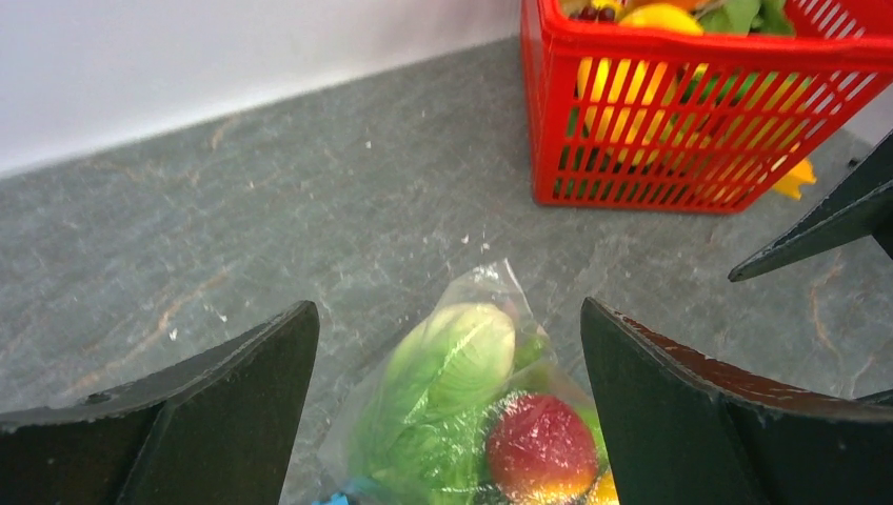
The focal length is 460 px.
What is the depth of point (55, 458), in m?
0.052
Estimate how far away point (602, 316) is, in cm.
13.1
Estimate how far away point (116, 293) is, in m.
0.469
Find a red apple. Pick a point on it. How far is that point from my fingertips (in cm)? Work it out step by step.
Where the fingertips would meet: pixel (447, 311), depth ≈ 14.9 cm
Red apple: pixel (540, 446), depth ≈ 28.9 cm
Ahead = object depth - fingertip depth = 28.9 - 14.9 = 14.0 cm
Right of the fingertips ≈ 5.7 cm
Down from the fingertips ≈ 10.4 cm
Total distance = √(ahead² + right² + down²) = √(14.0² + 5.7² + 10.4²) = 18.3 cm
